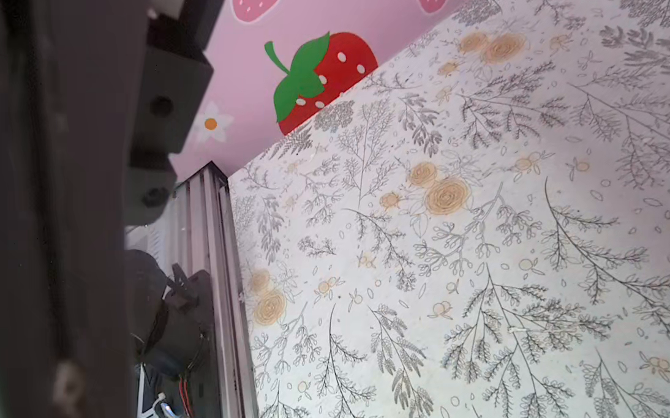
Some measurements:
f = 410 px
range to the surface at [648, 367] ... 26.4 centimeters
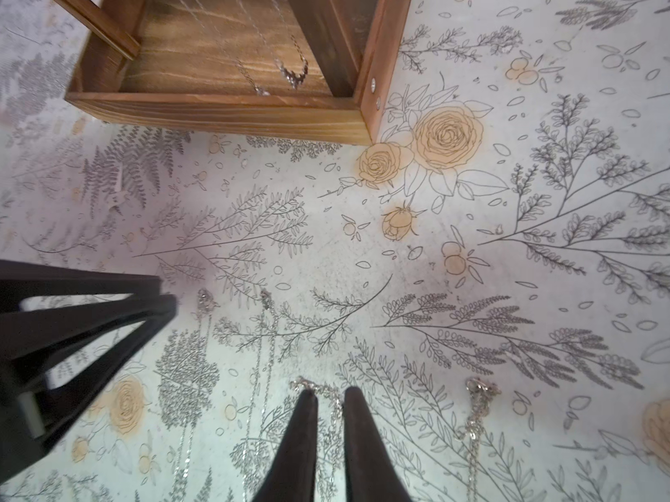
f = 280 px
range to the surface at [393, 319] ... 14.4 centimeters
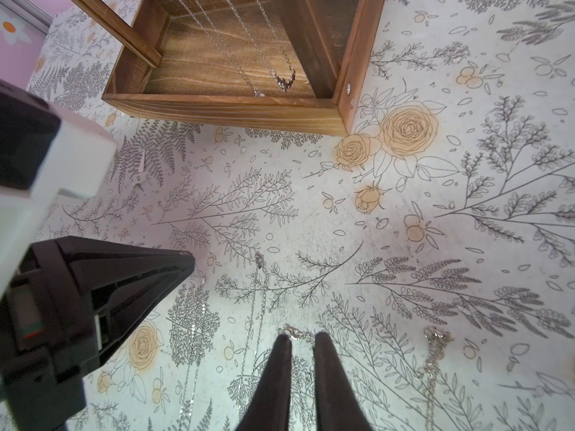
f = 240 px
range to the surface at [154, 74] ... 31.2 centimeters
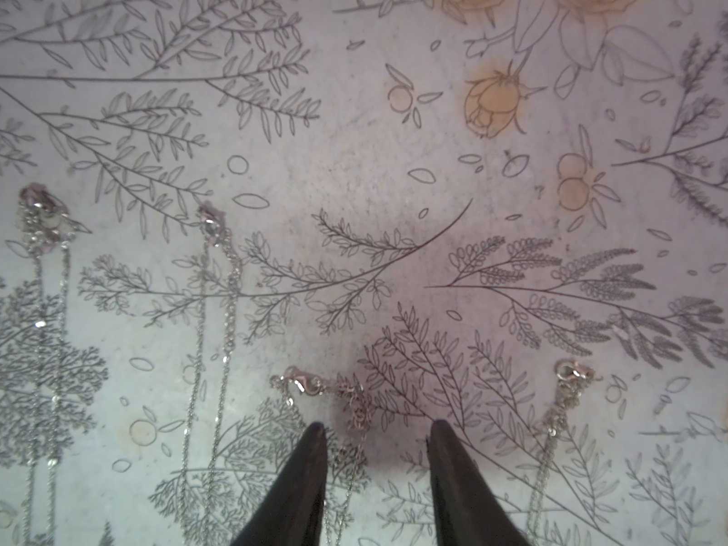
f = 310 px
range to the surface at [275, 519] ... 6.2 centimeters
